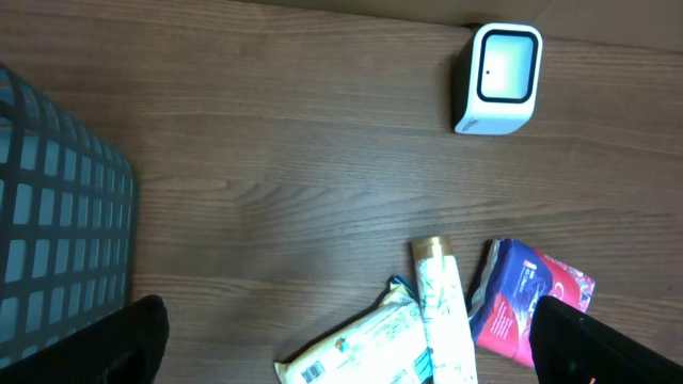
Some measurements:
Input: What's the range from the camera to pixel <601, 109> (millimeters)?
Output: About 514 millimetres
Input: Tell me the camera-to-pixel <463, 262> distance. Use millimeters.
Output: About 464 millimetres
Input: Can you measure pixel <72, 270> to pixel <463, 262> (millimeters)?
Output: About 429 millimetres
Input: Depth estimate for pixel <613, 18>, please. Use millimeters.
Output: About 471 millimetres
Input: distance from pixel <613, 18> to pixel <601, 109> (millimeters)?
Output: About 123 millimetres
